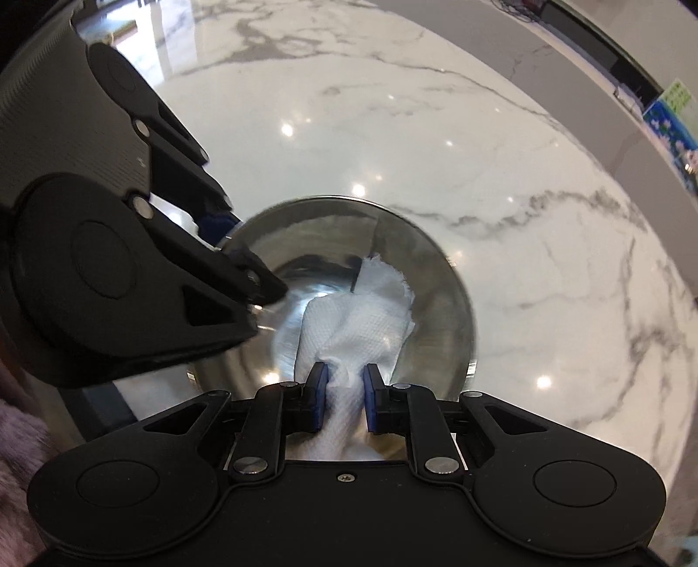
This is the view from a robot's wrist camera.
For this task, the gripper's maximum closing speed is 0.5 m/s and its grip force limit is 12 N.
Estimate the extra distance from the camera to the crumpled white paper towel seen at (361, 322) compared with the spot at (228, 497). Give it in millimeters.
Depth difference is 99 mm.
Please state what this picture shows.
A black gripper holds a white, textured piece of cloth or paper over a round metal bowl on a marbled surface.
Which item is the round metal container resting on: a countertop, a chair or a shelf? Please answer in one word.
Countertop
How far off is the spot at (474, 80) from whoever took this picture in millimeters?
Roughly 341 mm from the viewpoint.
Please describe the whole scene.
The view looks down on a glossy white surface with grey veining, where a shiny round metal bowl stands. A black gripper in the foreground pinches a white, textured piece of cloth or paper in the bowl, and another black gripper reaches in from the left. A fuzzy, pale purple material is visible at the lower left, and a dark object and a colourful item appear at the upper right.
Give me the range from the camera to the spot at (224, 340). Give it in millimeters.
About 84 mm.
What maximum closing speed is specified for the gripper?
0.5 m/s
